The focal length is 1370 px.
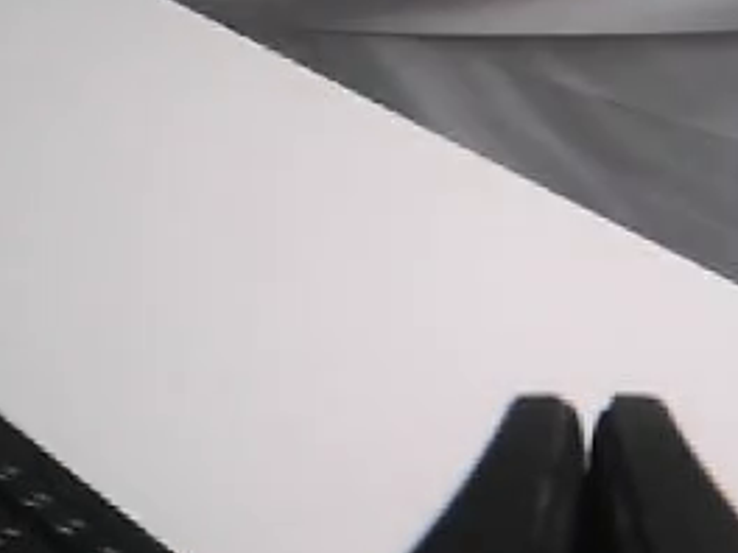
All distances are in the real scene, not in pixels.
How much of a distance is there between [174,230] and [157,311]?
7.0 cm

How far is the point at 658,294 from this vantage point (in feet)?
2.341

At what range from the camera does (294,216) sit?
74.2 cm

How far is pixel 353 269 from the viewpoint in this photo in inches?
27.79

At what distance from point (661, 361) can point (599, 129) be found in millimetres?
662

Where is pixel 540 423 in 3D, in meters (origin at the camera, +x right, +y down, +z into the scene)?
(0.014, 0.012, 0.110)

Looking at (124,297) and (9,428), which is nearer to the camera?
(9,428)

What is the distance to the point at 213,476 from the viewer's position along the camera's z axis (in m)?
0.575

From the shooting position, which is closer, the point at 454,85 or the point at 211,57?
the point at 211,57

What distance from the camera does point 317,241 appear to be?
2.375ft

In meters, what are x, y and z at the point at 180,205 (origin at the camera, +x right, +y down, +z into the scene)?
(-0.097, -0.038, 0.741)

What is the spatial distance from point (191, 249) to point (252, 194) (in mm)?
63

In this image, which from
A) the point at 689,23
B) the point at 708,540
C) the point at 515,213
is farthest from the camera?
the point at 689,23

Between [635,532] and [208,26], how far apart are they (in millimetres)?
865

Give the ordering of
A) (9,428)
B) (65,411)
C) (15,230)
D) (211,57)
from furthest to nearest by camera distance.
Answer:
1. (211,57)
2. (15,230)
3. (65,411)
4. (9,428)

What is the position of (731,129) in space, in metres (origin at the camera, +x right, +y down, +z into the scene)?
(0.326, -0.132, 1.211)

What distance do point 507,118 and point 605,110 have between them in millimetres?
113

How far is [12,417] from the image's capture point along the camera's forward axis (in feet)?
1.950

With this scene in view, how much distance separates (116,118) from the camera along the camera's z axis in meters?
0.809

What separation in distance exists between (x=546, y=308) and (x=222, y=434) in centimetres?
18.4

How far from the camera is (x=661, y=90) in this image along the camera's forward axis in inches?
48.74

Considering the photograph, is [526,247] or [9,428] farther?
[526,247]

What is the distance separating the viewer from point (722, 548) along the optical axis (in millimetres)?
88
